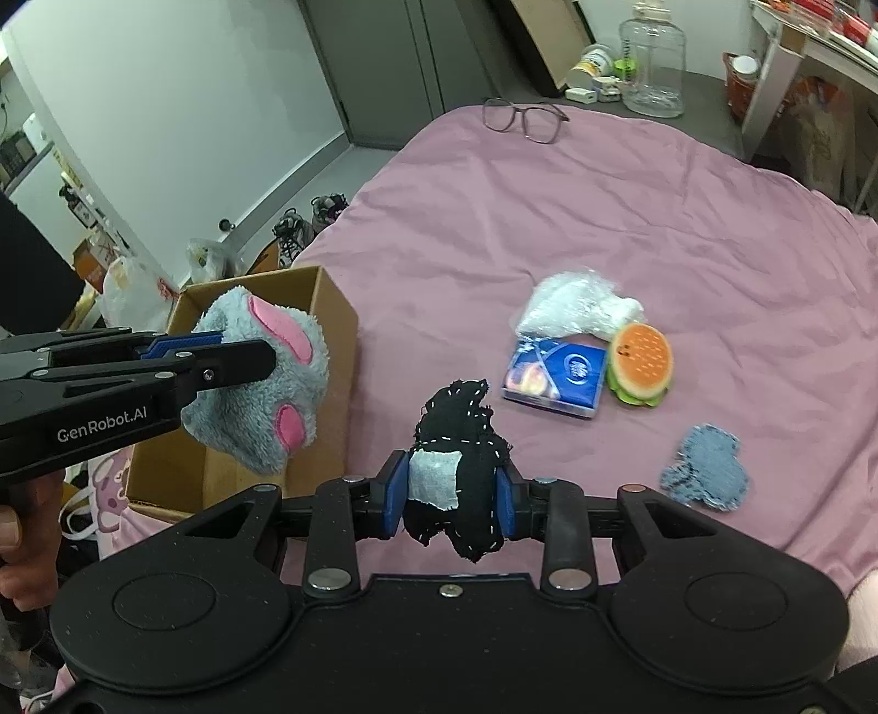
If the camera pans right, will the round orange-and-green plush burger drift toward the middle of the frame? yes
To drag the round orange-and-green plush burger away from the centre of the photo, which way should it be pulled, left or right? right
